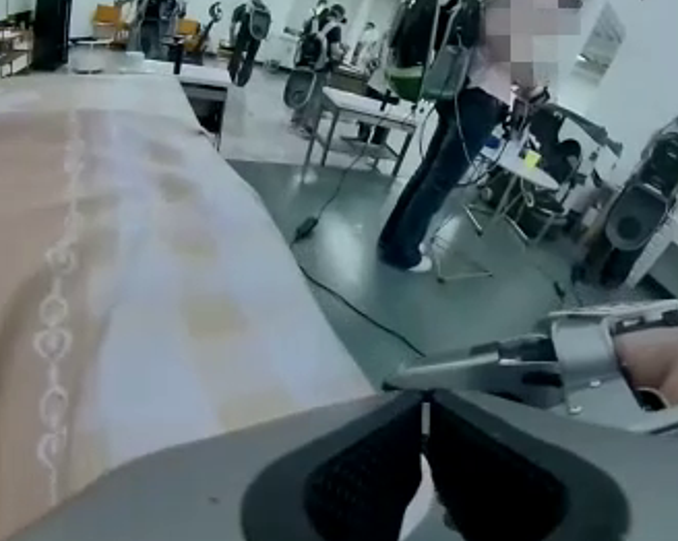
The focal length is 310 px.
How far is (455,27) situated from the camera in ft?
2.721

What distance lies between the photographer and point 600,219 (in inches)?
87.79

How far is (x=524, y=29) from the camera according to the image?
29.06 inches

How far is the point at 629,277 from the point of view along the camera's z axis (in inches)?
82.48

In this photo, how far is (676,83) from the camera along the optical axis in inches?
59.80

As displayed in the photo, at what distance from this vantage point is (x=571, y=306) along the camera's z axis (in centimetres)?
164.0

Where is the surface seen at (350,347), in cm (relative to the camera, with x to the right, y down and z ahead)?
(3.6, 28.1, 113.6)

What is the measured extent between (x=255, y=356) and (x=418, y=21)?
1150 mm

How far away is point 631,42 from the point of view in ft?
5.970

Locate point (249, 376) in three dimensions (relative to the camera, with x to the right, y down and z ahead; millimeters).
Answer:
(-52, 60, 179)

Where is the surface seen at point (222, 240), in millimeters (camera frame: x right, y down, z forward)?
(-92, -22, 249)

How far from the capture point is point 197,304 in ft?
0.661

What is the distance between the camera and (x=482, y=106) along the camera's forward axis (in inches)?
37.88
